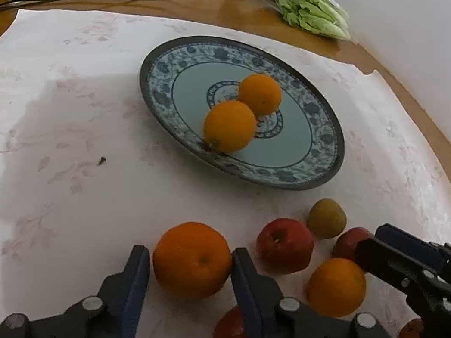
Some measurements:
To end up at the blue-patterned plate at (297,147), does the orange at (192,258) have to move farther from the camera or closer to it? farther
Would a person carrying the yellow-green round fruit at (326,221) over to the orange at (192,258) have to move it toward the right or the left side of the photo? left
Picture-wise, does getting the blue-patterned plate at (297,147) to the orange at (192,258) require moving it down or up? down
What vertical direction in the picture is the yellow-green round fruit at (326,221) from the blue-patterned plate at (297,147), up or down? down
